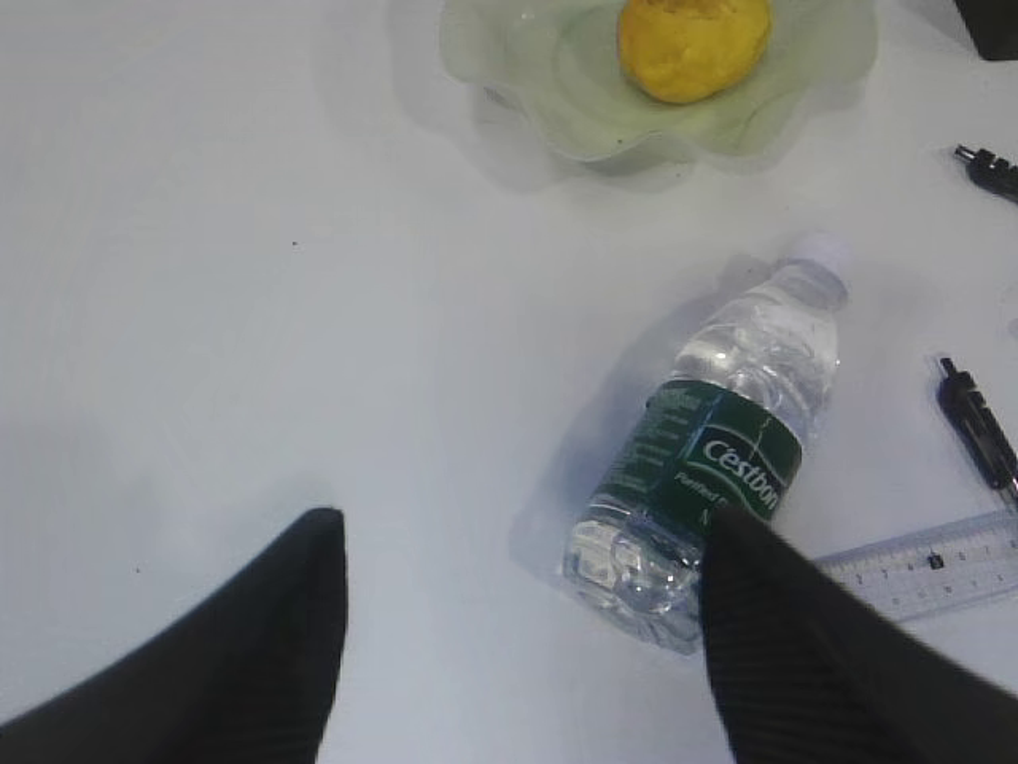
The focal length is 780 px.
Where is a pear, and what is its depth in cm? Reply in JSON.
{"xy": [691, 40], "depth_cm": 37.0}
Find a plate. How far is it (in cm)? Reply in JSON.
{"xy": [576, 101], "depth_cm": 41.9}
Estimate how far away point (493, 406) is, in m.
0.35
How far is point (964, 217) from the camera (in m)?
0.38
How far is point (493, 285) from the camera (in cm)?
37.4
